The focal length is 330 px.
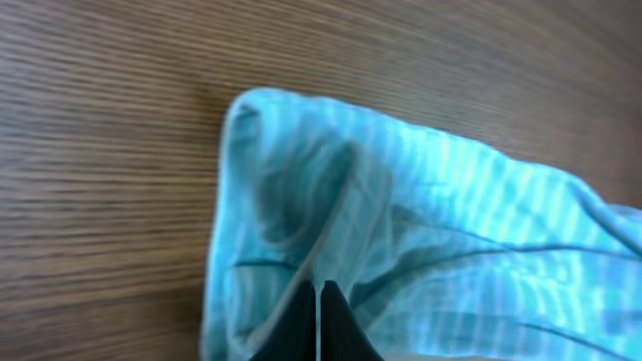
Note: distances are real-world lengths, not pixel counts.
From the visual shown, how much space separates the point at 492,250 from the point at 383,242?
93mm

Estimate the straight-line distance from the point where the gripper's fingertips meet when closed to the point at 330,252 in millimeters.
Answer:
46

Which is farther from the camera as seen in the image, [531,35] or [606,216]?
[606,216]

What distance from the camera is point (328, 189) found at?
13.8 cm

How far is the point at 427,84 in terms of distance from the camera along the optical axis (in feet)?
0.530

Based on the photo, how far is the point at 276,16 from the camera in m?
0.120

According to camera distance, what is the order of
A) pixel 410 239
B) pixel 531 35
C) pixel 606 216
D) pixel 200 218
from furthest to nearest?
1. pixel 606 216
2. pixel 531 35
3. pixel 410 239
4. pixel 200 218

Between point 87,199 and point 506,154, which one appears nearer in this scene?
point 87,199

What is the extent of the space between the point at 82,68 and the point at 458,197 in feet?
0.576

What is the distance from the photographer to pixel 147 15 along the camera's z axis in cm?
10.0

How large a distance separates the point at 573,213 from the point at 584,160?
44mm

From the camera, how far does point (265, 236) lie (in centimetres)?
12.8

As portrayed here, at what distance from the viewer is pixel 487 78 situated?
18.3cm

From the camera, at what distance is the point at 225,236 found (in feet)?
0.398

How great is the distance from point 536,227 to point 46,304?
0.887ft

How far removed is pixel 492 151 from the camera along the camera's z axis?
19.3 cm

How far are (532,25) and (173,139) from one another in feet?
0.706

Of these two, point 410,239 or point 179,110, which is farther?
point 410,239

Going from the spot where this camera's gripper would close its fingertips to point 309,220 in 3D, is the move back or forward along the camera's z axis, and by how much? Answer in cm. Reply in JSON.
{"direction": "forward", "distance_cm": 4.0}

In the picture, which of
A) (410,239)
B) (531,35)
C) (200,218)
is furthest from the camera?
(531,35)

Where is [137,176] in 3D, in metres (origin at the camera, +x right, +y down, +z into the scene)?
(-0.060, -0.001, 0.106)

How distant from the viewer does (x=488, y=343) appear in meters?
0.204

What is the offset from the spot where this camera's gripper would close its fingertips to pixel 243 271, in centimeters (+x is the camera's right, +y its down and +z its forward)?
(-2.9, 0.1, 3.0)

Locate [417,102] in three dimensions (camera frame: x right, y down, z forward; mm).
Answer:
(47, -39, 160)

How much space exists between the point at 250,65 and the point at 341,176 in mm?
57

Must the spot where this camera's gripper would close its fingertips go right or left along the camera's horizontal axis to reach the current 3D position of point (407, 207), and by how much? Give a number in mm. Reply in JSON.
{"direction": "right", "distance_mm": 44}

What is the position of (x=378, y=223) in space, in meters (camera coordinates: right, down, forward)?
(0.027, 0.020, 0.153)
